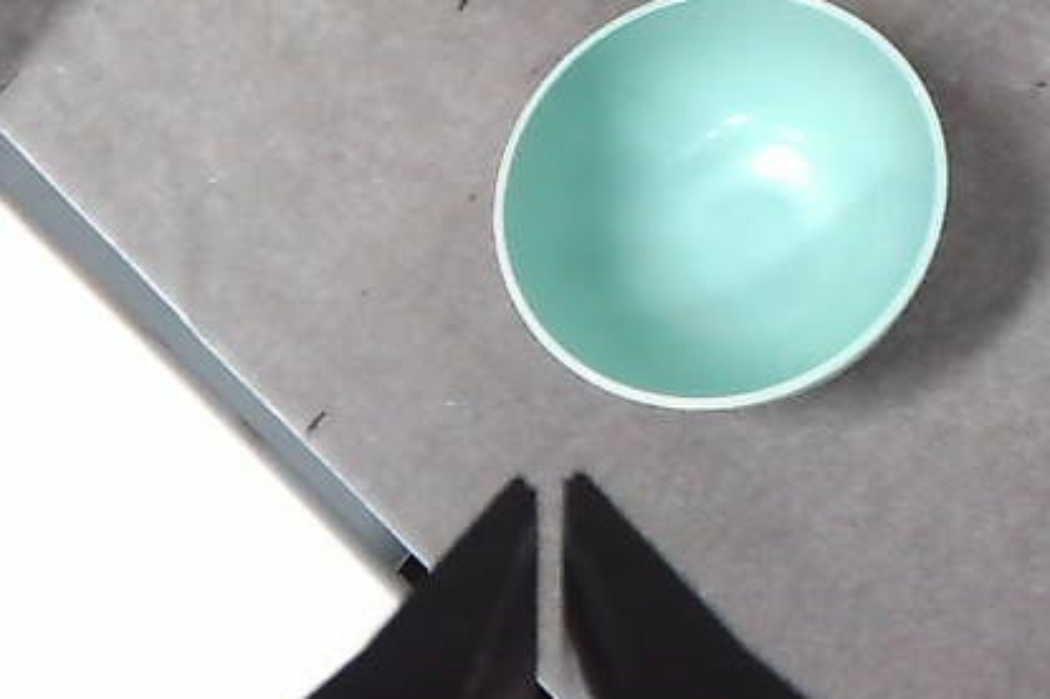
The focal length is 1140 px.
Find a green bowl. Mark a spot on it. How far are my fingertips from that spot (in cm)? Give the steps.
Where the fingertips would meet: at (552, 513), depth ≈ 12.3 cm
Green bowl: at (722, 178), depth ≈ 35.6 cm
Forward = object depth - fingertip depth = 35.6 - 12.3 = 23.3 cm
Right of the fingertips ≈ 5.5 cm
Down from the fingertips ≈ -4.9 cm
Straight-line distance = √(forward² + right² + down²) = √(23.3² + 5.5² + (-4.9)²) = 24.4 cm
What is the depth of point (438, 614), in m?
0.091
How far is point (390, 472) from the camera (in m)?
0.365
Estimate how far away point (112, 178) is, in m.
0.445
